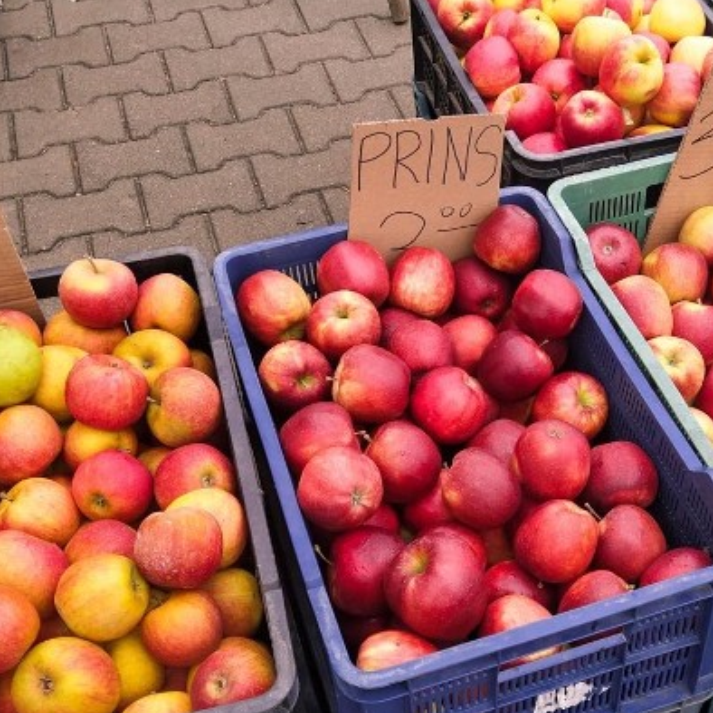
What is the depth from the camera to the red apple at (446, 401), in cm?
207.2
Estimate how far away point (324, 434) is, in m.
1.96
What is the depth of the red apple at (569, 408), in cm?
210.7
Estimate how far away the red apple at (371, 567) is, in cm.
185.0
